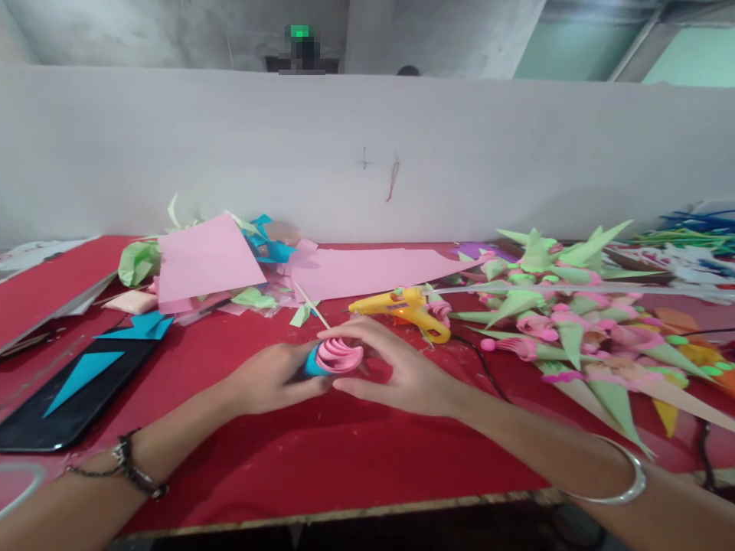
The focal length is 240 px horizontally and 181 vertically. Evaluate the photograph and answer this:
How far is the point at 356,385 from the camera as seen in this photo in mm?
179

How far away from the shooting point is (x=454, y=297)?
0.460 metres

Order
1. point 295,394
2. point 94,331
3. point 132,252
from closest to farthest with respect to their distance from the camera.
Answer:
1. point 295,394
2. point 94,331
3. point 132,252

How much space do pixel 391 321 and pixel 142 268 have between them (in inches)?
16.56

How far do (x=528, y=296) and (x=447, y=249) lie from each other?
32.1 centimetres

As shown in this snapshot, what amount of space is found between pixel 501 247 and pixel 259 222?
0.598 metres

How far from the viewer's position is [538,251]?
396 mm

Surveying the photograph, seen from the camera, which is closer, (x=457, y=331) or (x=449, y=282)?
(x=457, y=331)

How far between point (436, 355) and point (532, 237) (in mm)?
257

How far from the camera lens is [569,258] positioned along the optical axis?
0.404 m

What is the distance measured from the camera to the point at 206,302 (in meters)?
0.344

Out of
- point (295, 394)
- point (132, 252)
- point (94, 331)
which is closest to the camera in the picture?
point (295, 394)

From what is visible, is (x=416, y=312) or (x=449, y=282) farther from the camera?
(x=449, y=282)

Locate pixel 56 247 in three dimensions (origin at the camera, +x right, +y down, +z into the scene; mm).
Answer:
(-656, -81, 399)

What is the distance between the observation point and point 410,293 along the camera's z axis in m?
0.300

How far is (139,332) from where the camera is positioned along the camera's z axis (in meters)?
0.256

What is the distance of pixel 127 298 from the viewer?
30.8cm

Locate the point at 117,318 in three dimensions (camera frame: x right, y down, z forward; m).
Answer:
(-0.370, 0.086, 0.296)

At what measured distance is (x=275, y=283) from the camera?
41.6 cm

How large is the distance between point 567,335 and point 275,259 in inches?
17.14

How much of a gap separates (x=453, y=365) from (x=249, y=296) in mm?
304

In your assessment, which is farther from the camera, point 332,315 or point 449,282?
point 449,282

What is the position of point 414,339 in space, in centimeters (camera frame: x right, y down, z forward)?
(5.9, 11.3, 33.8)
